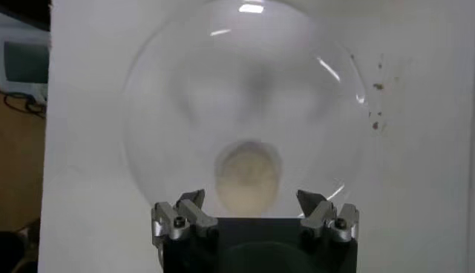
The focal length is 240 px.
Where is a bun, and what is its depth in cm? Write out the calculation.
Location: (249, 176)
Edges: (215, 179), (279, 179)
Size in the image = 279 - 215 = 64 px
Physical size ≈ 8.6 cm
Depth = focal length × physical size / size in the image = 240 × 8.6 / 64 = 32.2 cm
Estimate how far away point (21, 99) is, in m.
0.877
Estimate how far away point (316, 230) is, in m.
0.143
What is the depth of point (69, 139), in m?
0.308
